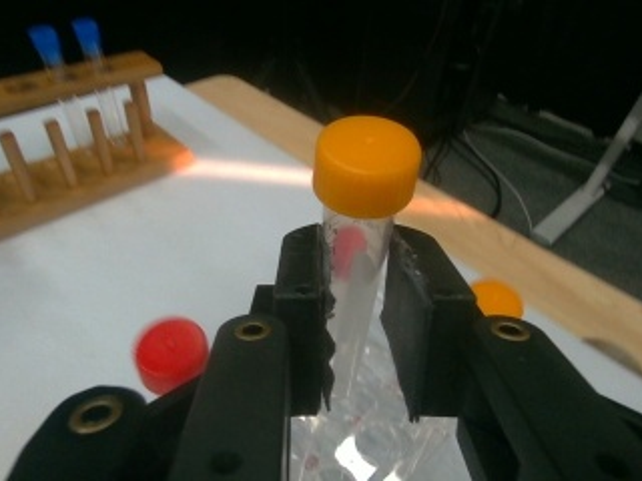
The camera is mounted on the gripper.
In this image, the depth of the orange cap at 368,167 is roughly 0.2 ft.
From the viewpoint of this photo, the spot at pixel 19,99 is 1.0 ft away.
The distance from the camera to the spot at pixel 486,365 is 0.2 ft.
